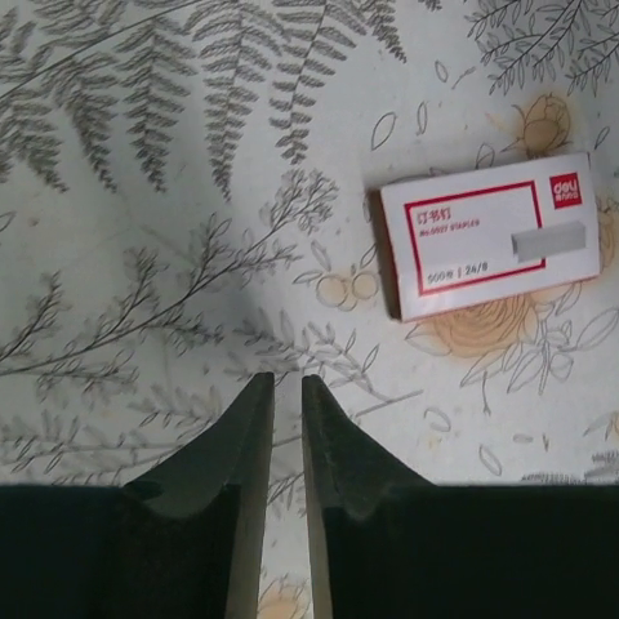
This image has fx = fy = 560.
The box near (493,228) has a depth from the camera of 16 cm.
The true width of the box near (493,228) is 4 cm.
